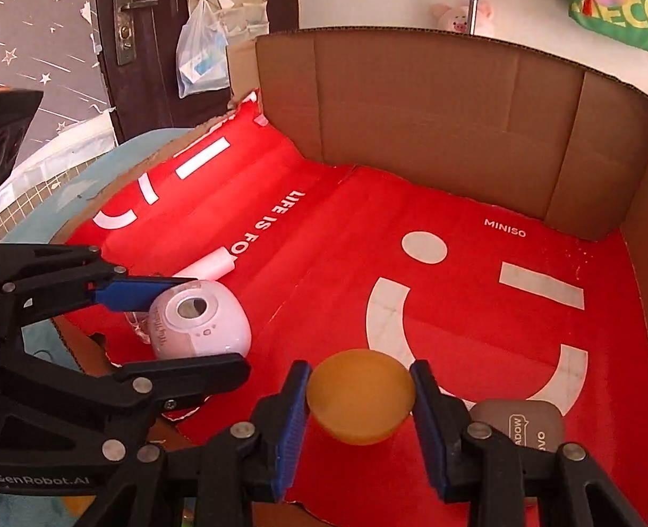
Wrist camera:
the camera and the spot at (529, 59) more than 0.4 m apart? no
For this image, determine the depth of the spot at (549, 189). Close to 20.5 cm.
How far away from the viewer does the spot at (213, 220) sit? 24.7 cm, roughly.
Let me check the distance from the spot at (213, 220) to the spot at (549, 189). It comes to 26.6 cm.
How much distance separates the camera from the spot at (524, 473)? Around 5.6 cm.
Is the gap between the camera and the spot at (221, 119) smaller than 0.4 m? yes
